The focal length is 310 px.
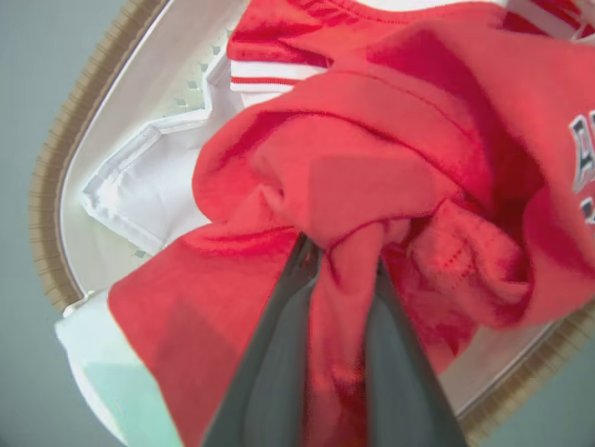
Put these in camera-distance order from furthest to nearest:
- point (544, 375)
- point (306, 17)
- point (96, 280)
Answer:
point (96, 280), point (306, 17), point (544, 375)

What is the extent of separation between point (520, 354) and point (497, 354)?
0.036ft

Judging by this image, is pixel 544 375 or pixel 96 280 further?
pixel 96 280

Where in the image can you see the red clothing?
(364, 155)

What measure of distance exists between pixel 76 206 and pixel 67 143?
32 millimetres

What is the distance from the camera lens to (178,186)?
0.20 m

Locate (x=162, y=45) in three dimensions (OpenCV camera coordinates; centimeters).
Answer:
(-6.6, -8.8, 15.1)

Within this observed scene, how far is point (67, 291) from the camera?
0.482ft

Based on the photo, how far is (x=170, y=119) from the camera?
0.18 metres

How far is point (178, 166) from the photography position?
0.637ft

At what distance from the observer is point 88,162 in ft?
0.52

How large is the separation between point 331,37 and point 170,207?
0.14 metres

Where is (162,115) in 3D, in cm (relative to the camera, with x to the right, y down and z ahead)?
(-7.5, -6.1, 17.6)

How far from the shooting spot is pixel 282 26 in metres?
0.15

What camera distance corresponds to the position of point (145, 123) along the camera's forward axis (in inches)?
6.75

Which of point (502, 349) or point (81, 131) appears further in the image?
point (81, 131)

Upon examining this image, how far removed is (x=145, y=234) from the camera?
18.6cm

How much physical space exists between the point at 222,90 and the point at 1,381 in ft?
1.08

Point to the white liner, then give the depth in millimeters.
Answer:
(133, 187), 178 millimeters
